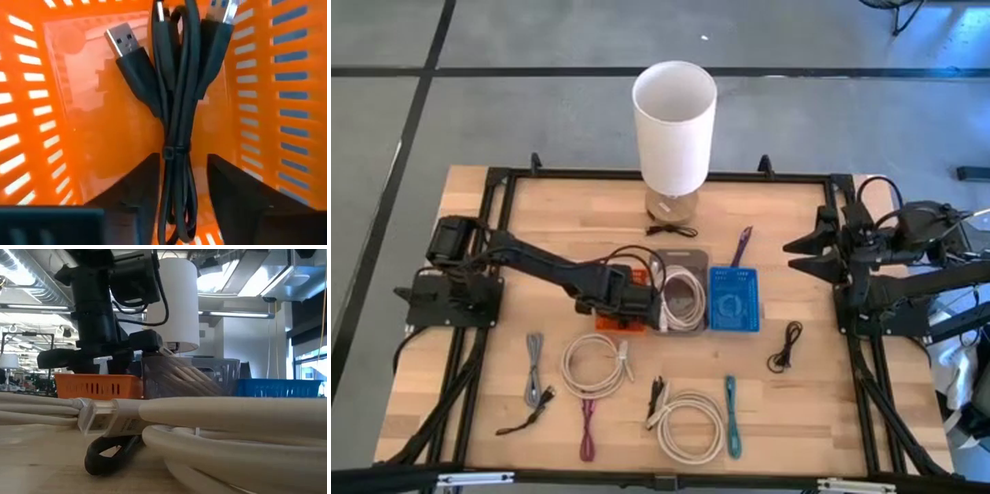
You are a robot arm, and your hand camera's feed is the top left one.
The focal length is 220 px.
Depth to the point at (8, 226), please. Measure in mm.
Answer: 36mm
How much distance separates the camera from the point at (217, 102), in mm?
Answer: 135mm
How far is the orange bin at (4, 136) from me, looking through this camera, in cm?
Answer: 7.5cm
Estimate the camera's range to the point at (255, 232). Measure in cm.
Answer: 6.0cm
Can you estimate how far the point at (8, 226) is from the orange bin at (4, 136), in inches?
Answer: 2.0in
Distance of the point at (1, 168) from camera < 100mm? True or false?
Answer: true
